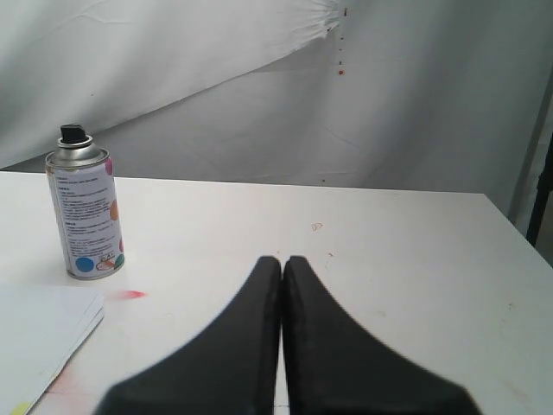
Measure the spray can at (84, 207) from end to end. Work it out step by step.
True size ≈ 16.7 cm
Endpoints: (72, 123), (95, 279)
Apparent size = sqrt((95 - 72)^2 + (279 - 123)^2) = 158 px
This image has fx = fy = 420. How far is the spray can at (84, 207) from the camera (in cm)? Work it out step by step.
Distance from the camera = focal length * true size / apparent size = 420 * 16.7 / 158 = 44.4 cm
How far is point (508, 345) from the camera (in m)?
0.401
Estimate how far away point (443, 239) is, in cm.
57.3
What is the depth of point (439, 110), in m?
0.943
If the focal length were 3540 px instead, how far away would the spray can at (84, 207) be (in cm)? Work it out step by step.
Distance from the camera = focal length * true size / apparent size = 3540 * 16.7 / 158 = 374.2 cm
